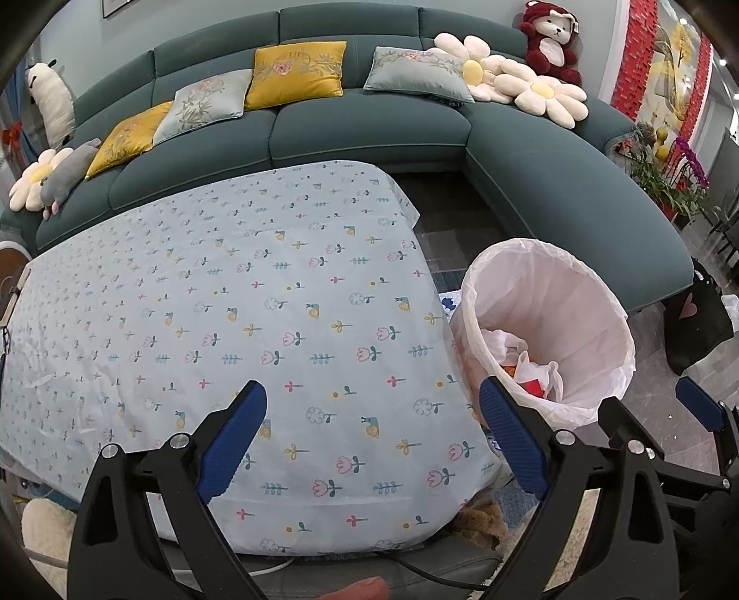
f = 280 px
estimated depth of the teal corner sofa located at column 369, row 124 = 80 cm
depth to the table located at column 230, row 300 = 31 cm
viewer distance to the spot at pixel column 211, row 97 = 78 cm
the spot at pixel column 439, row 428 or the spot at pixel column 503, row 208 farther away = The spot at pixel column 503, row 208
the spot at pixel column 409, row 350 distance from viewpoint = 28 cm
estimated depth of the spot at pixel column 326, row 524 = 18 cm
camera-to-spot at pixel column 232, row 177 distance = 80 cm
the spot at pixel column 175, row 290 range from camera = 32 cm
